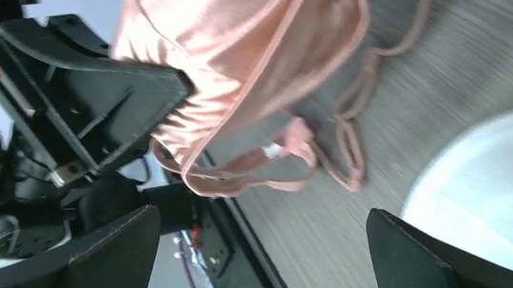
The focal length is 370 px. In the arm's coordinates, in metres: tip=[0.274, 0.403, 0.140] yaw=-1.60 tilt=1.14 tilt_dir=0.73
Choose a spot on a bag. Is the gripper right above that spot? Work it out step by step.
Bag: pixel (259, 20)
Spot straight below the gripper: (428, 185)
Offset right in the picture ~ -0.014 m
Offset up in the picture ~ 0.079 m
Picture right, in the arm's axes = (cos(yaw), sin(yaw)) = (cos(-1.60), sin(-1.60)) = (-0.029, -1.000)
Picture up, in the arm's axes = (-sin(yaw), cos(yaw)) = (1.000, -0.029)
Move = offset right * picture right + offset up * picture up = -0.014 * (-0.029, -1.000) + 0.079 * (1.000, -0.029) = (0.079, 0.012) m
New position = tip + move = (0.274, 0.403) + (0.079, 0.012) = (0.353, 0.415) m
Distance to move = sqrt(0.079**2 + 0.012**2) = 0.080 m
Lined up (within 0.02 m)? 0.080 >= 0.02, so no
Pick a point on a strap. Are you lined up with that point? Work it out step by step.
Strap: pixel (295, 136)
Spot straight below the gripper: (428, 185)
Offset right in the picture ~ -0.109 m
Offset up in the picture ~ 0.023 m
Picture right, in the arm's axes = (cos(yaw), sin(yaw)) = (cos(-1.60), sin(-1.60)) = (-0.029, -1.000)
Picture up, in the arm's axes = (-sin(yaw), cos(yaw)) = (1.000, -0.029)
Move = offset right * picture right + offset up * picture up = -0.109 * (-0.029, -1.000) + 0.023 * (1.000, -0.029) = (0.026, 0.108) m
New position = tip + move = (0.274, 0.403) + (0.026, 0.108) = (0.300, 0.511) m
Distance to move = sqrt(0.026**2 + 0.108**2) = 0.111 m
Lined up (within 0.02 m)? 0.111 >= 0.02, so no
